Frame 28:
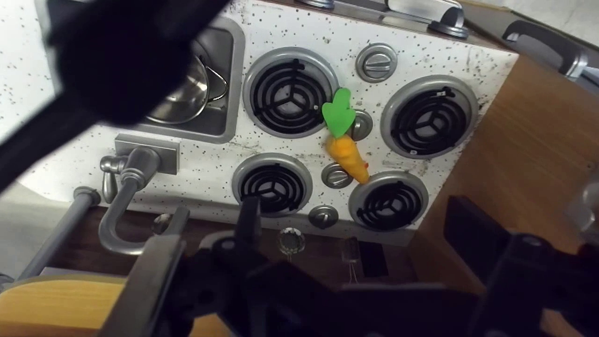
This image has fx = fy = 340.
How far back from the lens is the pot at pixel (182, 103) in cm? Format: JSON {"result_cm": 49.1}
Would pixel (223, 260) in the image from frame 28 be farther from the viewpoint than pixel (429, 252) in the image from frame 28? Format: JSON {"result": false}
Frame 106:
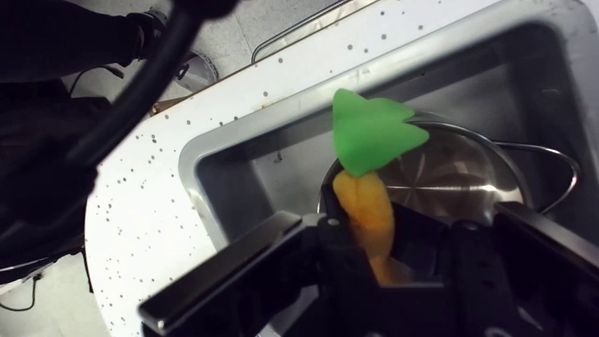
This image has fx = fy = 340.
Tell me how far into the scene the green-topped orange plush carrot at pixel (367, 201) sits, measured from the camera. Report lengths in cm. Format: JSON {"result_cm": 13.3}
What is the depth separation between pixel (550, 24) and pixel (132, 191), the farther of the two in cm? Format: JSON {"result_cm": 12.9}
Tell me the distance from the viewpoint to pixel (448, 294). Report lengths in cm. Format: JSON {"result_cm": 8.7}
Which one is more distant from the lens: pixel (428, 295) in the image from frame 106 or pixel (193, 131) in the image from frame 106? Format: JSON {"result": "pixel (193, 131) in the image from frame 106"}
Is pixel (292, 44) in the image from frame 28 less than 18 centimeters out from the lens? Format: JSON {"result": false}
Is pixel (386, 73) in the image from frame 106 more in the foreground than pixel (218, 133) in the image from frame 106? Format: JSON {"result": true}
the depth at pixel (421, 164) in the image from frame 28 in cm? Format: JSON {"result_cm": 52.3}
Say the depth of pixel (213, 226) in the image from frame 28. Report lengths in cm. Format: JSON {"result_cm": 60.8}
